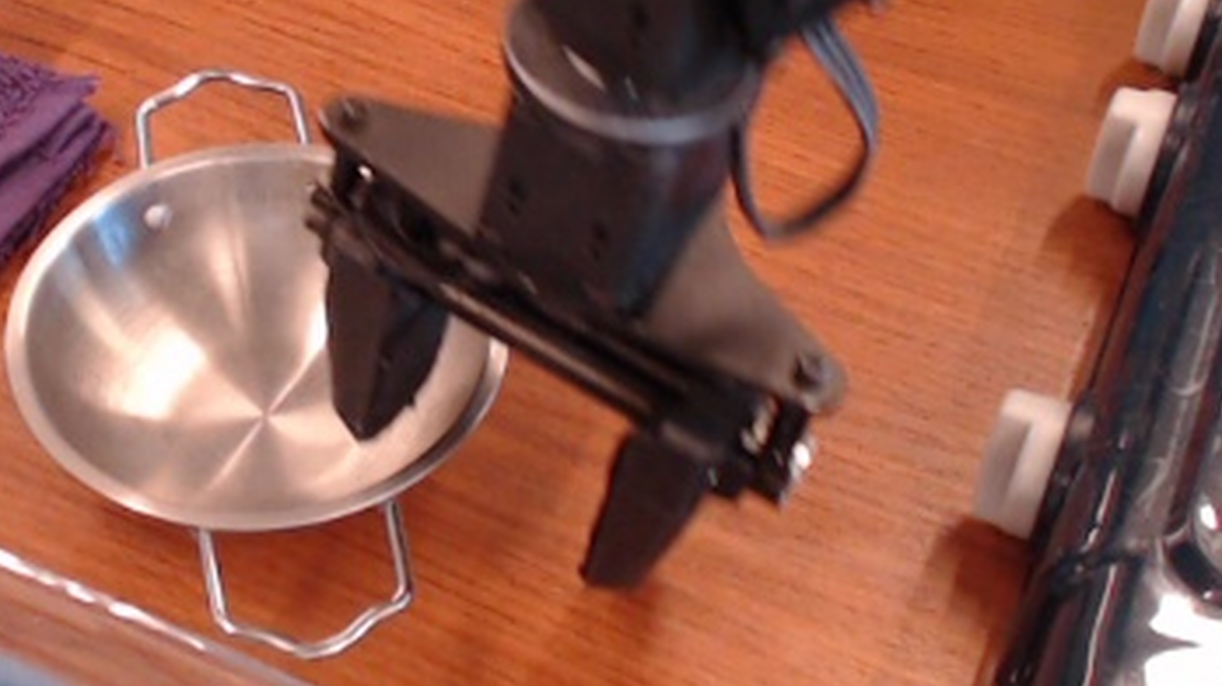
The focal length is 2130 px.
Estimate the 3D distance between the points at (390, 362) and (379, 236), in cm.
3.0
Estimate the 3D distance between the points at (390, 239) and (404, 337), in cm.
2.6
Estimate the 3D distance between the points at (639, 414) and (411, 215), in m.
0.053
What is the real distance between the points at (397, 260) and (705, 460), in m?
0.065
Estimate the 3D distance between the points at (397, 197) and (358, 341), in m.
0.029
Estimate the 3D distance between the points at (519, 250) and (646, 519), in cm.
5.5
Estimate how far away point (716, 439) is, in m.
0.356
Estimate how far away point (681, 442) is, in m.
0.357
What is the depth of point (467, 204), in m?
0.368
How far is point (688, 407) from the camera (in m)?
0.360
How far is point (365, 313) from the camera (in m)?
0.386
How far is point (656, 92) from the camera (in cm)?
31.9
